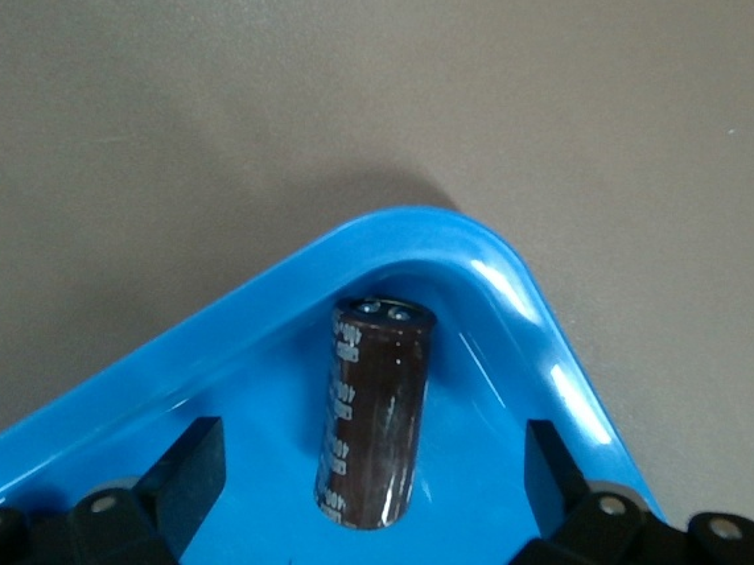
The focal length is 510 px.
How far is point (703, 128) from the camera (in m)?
0.161
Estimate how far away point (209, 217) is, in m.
0.151
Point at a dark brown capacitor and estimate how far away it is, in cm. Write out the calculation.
Position in the image: (378, 419)
Opposite edges: (354, 528), (387, 300)
Size in pixels = √((387 - 354)² + (528 - 300)²) = 230 px
Physical size ≈ 6.4 cm
Distance from the camera = focal length · physical size / size in pixels = 510 · 6.4 / 230 = 14.2 cm
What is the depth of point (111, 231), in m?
0.149
